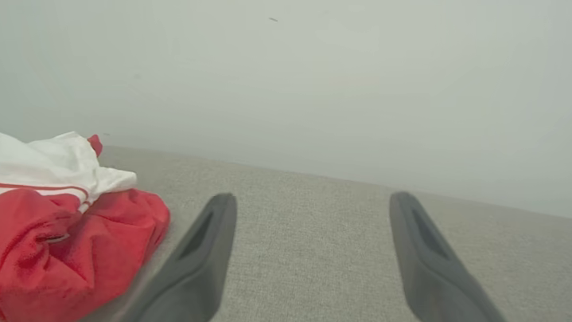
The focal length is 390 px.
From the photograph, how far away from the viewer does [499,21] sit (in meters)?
0.532

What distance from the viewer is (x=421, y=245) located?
0.080m

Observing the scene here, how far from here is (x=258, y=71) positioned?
2.012ft

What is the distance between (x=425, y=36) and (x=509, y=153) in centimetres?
24.1

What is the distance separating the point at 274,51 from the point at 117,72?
0.257m

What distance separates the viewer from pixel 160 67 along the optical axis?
636 millimetres

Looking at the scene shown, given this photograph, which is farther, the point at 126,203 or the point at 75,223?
the point at 126,203

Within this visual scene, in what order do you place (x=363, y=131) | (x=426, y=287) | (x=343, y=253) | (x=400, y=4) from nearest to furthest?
(x=426, y=287)
(x=343, y=253)
(x=400, y=4)
(x=363, y=131)

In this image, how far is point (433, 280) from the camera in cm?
7.2

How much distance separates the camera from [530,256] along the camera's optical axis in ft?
1.191

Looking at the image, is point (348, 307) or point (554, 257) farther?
point (554, 257)

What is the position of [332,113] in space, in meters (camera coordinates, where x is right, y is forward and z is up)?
(0.073, 0.623, 0.076)

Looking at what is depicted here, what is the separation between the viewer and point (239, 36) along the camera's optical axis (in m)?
0.597

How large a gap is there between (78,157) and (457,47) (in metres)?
0.502

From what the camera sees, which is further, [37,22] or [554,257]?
[37,22]

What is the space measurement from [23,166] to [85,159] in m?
0.060

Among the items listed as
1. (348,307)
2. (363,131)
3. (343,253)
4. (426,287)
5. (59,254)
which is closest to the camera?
(426,287)

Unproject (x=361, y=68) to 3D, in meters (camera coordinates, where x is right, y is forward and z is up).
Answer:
(0.114, 0.588, 0.140)

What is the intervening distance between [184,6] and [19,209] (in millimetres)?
444

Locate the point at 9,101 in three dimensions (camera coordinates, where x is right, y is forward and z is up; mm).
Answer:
(-471, 702, 101)

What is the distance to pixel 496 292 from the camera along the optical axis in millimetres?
310

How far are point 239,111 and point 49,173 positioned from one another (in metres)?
0.372

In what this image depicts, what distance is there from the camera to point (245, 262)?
0.319m
